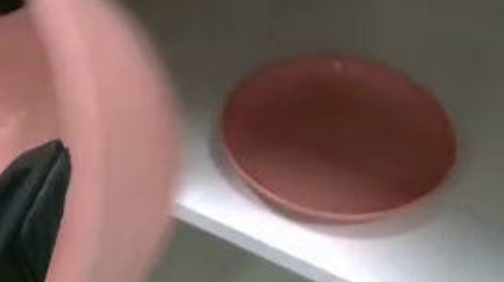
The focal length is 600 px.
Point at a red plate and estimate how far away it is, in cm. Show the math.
Position in the image: (336, 135)
Edge pixels: (219, 139), (456, 139)
Span in the image = 456 - 219 = 237 px
True span ≈ 16.1 cm
Distance = focal length * true span / span in the image = 600 * 16.1 / 237 = 40.8 cm
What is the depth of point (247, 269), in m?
0.680
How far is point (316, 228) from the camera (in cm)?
38.2
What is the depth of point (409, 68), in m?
0.491
